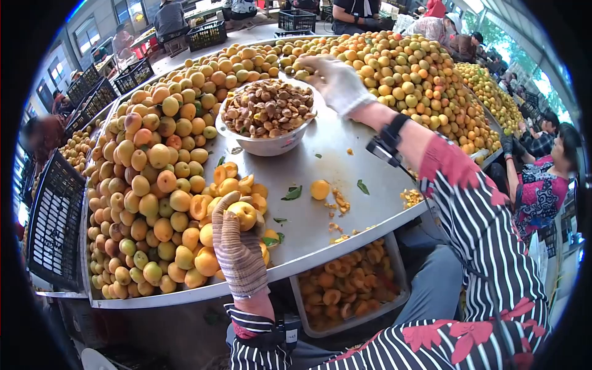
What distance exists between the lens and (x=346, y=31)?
1.014 meters

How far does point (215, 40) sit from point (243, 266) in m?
2.598

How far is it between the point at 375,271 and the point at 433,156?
1.478 ft

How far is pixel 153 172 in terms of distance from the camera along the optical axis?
0.338m

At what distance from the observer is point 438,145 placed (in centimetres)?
20.6

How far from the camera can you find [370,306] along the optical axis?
491 mm

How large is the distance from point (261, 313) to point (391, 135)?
337 millimetres

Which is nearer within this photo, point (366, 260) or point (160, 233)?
point (160, 233)

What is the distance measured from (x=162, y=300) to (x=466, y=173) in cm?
58.8

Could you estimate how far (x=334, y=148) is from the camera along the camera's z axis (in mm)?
538

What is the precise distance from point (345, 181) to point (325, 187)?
0.080 m

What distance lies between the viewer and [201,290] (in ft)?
1.018

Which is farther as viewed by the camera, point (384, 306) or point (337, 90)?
point (384, 306)

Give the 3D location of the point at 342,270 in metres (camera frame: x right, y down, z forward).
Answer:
(0.121, 0.233, 0.514)

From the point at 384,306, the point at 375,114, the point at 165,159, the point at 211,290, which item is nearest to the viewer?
the point at 375,114

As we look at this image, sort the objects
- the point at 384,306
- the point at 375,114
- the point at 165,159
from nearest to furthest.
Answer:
the point at 375,114, the point at 165,159, the point at 384,306

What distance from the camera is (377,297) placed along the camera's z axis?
49.8cm

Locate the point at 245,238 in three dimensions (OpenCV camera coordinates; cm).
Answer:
(-8.8, 7.4, 28.3)

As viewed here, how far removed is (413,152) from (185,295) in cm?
48.7

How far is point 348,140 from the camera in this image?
0.562 metres

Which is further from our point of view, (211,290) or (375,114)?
(211,290)

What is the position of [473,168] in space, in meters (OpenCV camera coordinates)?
(0.228, -0.030, 0.170)

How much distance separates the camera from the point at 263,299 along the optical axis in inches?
10.34
